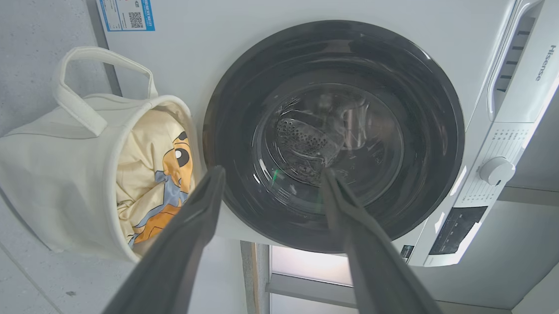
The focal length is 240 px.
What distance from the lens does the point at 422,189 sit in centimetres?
48.1

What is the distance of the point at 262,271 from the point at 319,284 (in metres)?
0.651

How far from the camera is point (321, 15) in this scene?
1.270 feet

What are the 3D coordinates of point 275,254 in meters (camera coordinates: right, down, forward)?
(-0.044, 0.892, 2.282)

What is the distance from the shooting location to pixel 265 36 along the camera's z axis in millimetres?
418

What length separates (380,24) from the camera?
37.6cm

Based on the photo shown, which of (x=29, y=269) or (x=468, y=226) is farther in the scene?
(x=468, y=226)

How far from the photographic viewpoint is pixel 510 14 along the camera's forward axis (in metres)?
0.326

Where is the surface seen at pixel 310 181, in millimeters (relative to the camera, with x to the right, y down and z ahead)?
(74, 60, 601)

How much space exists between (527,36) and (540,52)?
4.4 cm

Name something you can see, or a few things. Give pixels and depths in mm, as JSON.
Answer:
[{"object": "control knob", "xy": [497, 170], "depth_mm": 461}]

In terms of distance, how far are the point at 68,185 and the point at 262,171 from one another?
0.356m

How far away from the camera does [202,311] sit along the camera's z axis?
1254mm

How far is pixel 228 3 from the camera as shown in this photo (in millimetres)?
406

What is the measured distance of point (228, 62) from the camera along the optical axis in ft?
1.486

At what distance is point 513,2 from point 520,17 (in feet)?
0.080

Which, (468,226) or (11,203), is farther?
(468,226)
